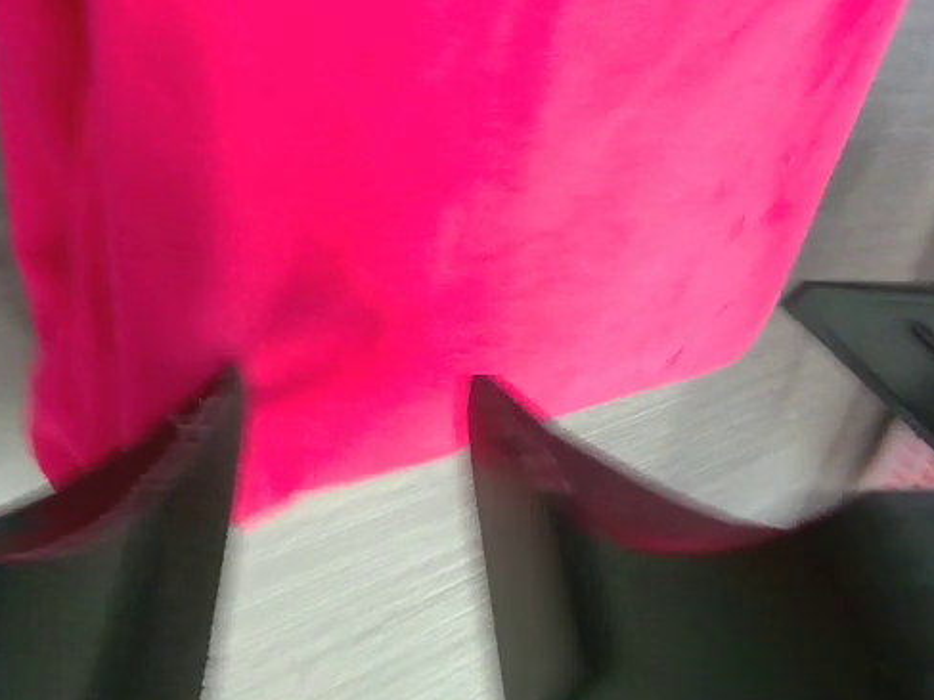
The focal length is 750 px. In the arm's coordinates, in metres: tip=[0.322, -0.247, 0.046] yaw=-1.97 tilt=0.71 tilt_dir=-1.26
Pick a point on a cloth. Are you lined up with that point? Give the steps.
Cloth: pixel (381, 119)
Where the gripper would land if lowered vertically: (322, 355)
Offset right in the picture ≈ 0.015 m
Offset up in the picture ≈ 0.047 m
Picture right, in the arm's axes = (cos(yaw), sin(yaw)) = (cos(-1.97), sin(-1.97)) = (-0.389, -0.921)
Picture up, in the arm's axes = (-sin(yaw), cos(yaw)) = (0.921, -0.389)
Move = offset right × picture right + offset up × picture up = 0.015 × (-0.389, -0.921) + 0.047 × (0.921, -0.389) = (0.037, -0.032) m
Target = tip + move = (0.322, -0.247) + (0.037, -0.032) = (0.359, -0.279) m
Distance to move = √(0.037² + (-0.032)²) = 0.049 m
Lined up (within 0.02 m)? 0.049 ≥ 0.02, so no
